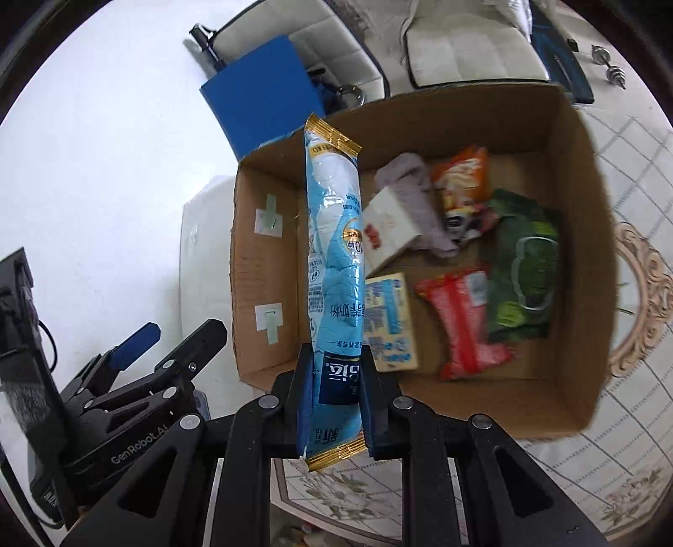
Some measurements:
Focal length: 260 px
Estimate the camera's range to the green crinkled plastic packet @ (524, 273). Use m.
0.166m
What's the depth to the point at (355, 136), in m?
0.218m
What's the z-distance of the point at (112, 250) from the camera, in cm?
40.8cm
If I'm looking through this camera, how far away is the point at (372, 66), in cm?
55.1cm
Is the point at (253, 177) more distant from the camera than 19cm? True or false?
true
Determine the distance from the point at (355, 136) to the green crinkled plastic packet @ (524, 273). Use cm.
19.4cm
